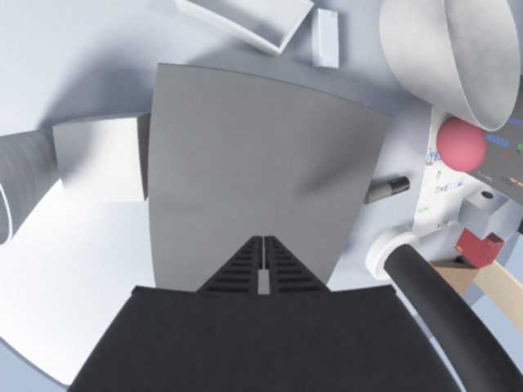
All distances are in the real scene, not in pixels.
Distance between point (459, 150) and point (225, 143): 0.25 meters
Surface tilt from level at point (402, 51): 78°
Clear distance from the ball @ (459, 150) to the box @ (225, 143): 0.11 meters
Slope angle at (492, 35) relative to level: 81°
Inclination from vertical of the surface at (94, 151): 90°
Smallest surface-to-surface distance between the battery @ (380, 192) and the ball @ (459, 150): 0.05 meters
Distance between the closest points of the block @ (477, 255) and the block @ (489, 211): 0.03 meters
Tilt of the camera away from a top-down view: 28°
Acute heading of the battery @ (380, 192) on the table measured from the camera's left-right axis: 12°
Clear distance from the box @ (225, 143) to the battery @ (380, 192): 0.03 meters
